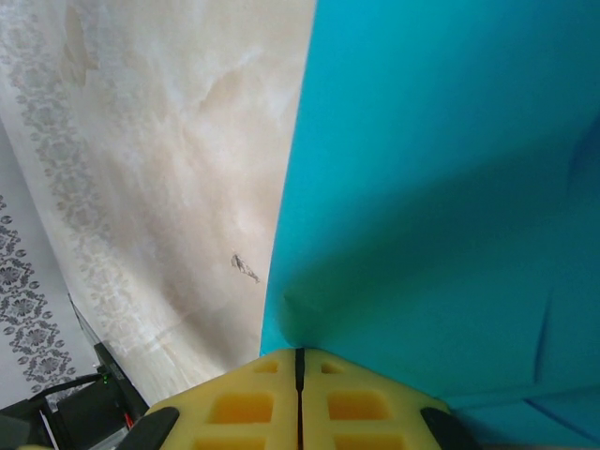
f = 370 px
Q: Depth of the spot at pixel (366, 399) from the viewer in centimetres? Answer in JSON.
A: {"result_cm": 7.1}
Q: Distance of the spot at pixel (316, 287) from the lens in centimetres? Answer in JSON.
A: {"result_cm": 7.9}
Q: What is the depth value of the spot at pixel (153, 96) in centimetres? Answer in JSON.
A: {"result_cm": 11.5}
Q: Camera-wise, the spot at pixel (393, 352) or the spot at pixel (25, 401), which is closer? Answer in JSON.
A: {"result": "spot at pixel (393, 352)"}
